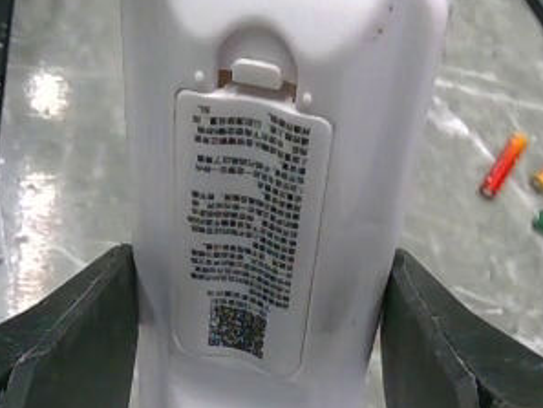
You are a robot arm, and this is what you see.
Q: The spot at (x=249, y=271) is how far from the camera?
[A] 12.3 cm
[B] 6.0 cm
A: A
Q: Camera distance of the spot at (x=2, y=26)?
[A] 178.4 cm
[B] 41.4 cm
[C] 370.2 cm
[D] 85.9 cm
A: B
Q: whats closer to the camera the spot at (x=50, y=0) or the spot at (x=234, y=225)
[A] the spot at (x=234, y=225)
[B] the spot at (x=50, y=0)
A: A
